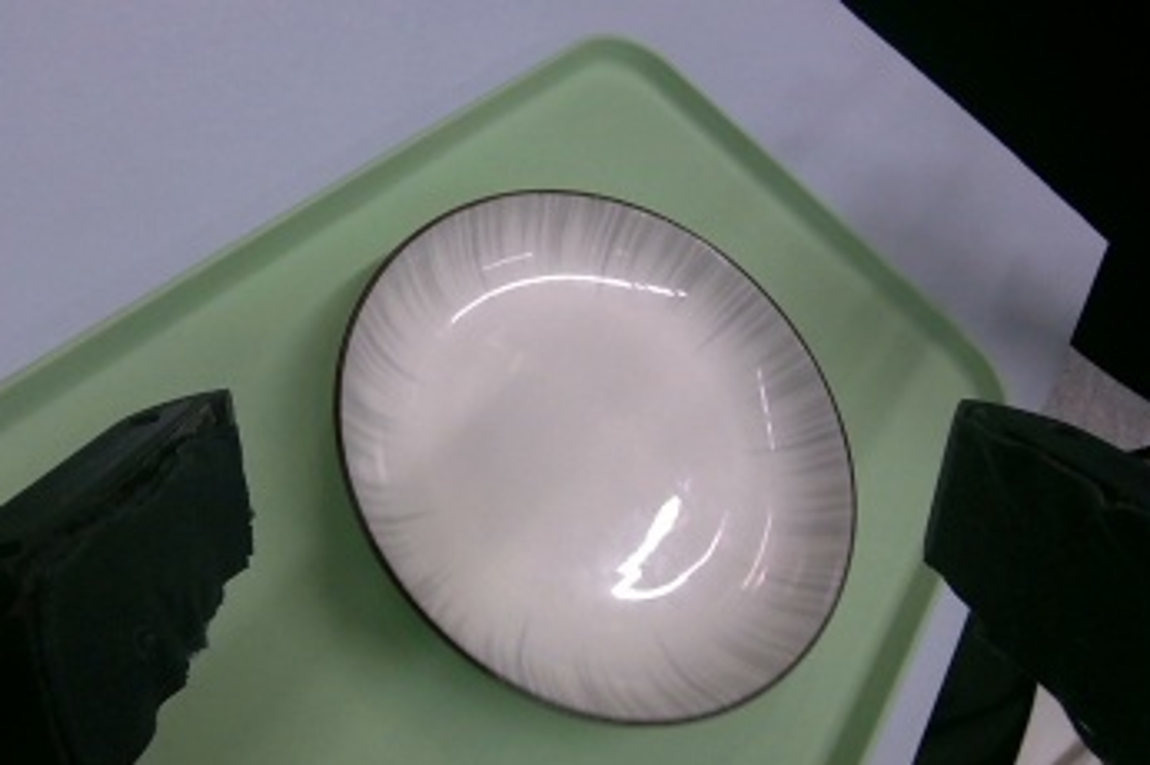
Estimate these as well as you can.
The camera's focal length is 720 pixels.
How long would a straight line from the plate at column 596, row 450 to the tray at column 297, row 700 be? Tell me briefly.

Roughly 123mm.

What is the distance between the camera and the tray? Answer in a sentence.

It's 199mm away.

Quick check: the plate wider than 400mm? Answer yes or no.

No.

Find the depth of the plate. Tell me briefly.

255mm.

